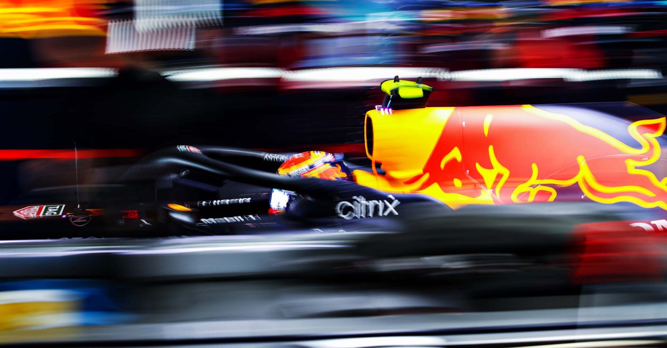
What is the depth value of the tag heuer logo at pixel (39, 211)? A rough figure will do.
Approximately 291 centimeters.
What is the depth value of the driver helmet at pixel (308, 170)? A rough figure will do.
Approximately 277 centimeters.
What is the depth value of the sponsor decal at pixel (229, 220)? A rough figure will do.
Approximately 260 centimeters.
